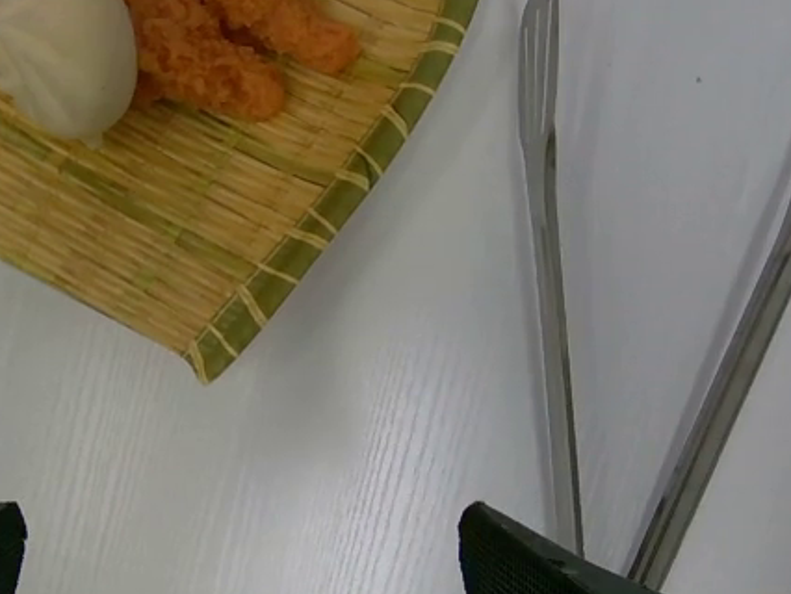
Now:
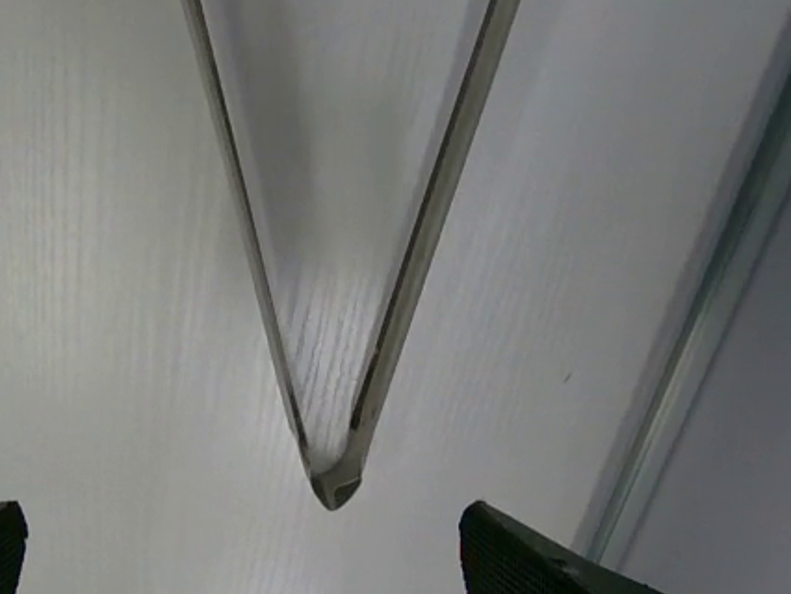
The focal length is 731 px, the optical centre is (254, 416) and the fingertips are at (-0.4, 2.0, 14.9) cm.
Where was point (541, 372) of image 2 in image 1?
[775, 592]
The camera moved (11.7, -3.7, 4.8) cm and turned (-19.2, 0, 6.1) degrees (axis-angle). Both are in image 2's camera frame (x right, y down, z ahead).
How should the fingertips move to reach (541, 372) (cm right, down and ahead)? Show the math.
Match in image 1: (775, 592)
Lens distortion: small
With the camera's turn undone = (775, 592) rotated by (19.2, 0, -6.1) degrees = (772, 288)
Shift in x = 772 - 541 = 231 px
Pixels from centre = 772 - 254 = 518 px
Depth = (focal length * move right - pixels from centre * move ahead) / shift = (731 * 11.7 - 518 * 4.8) / 231 = (8552.7 - 2486.4) / 231 = 6066.3 / 231 = 26.3 cm
Right of the camera = (x - centre x) * depth / focal length = (541 - 254) * 26.3 / 731 = 10.3 cm
Down from the camera = (y - centre y) * depth / focal length = (372 - 416) * 26.3 / 731 = -1.6 cm
From the fingertips = (right, down, depth) - fingertips = (10.3, -1.6, 26.3) - (-0.4, 2.0, 14.9) = (10.7, -3.6, 11.4) cm
Would closing now pinch that exact spot? no
